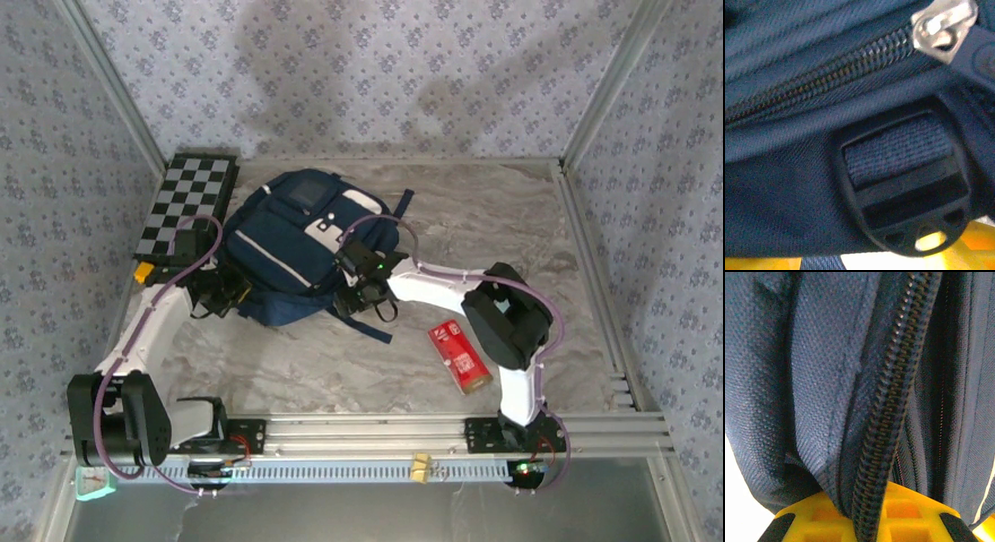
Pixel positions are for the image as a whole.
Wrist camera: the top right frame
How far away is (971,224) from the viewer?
0.074 m

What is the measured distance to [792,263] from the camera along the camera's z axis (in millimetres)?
79

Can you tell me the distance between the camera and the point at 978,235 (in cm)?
7.1

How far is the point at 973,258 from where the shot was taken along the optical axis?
5.7 cm

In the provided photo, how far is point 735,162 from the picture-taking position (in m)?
0.094

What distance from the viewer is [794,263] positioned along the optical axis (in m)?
0.081

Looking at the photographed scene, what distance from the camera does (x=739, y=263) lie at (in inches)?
2.30

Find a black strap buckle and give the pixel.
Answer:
(906, 181)

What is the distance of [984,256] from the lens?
0.193 feet

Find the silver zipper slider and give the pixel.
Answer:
[944,22]
